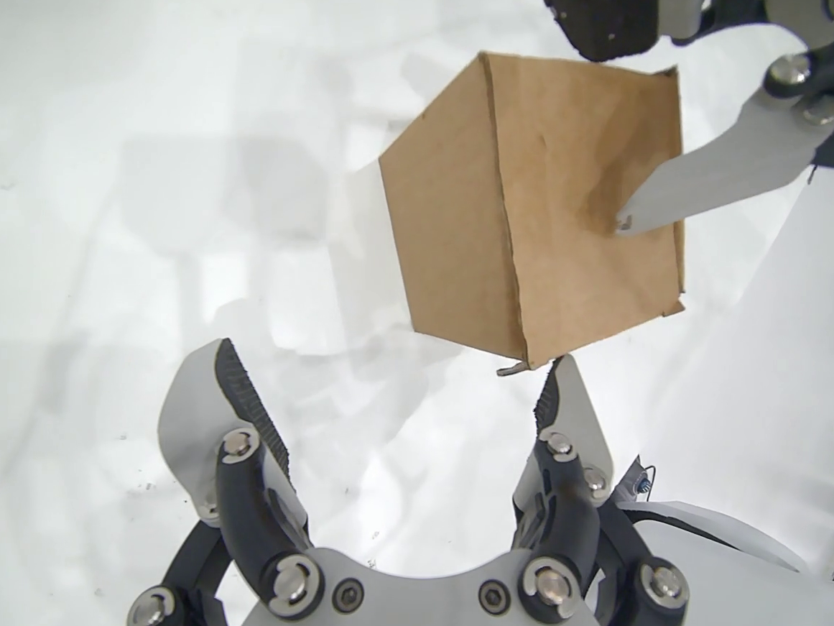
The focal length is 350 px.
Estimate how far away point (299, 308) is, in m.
0.147
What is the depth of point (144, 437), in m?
0.130
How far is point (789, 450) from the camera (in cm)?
253.6
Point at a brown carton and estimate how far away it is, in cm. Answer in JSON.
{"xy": [507, 185], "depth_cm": 9.2}
